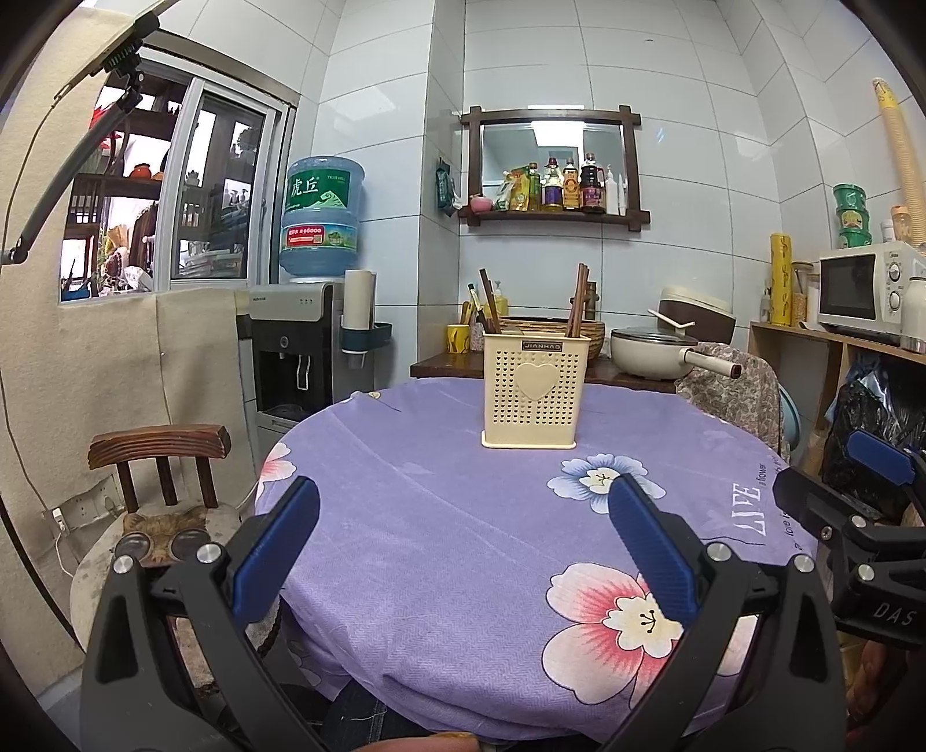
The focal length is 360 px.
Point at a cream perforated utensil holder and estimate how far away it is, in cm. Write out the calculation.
Pixel: (535, 374)
Edge pixels: (484, 389), (581, 392)
Size in the image = √((581 - 484)² + (392 - 389)²) = 97 px
Real size ≈ 12.9 cm
Depth = focal length × real size / size in the image = 360 × 12.9 / 97 = 47.9 cm
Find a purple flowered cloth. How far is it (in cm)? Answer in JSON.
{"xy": [470, 581], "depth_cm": 22.7}
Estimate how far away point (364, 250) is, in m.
1.128
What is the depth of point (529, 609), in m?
0.196
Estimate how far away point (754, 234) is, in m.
1.032
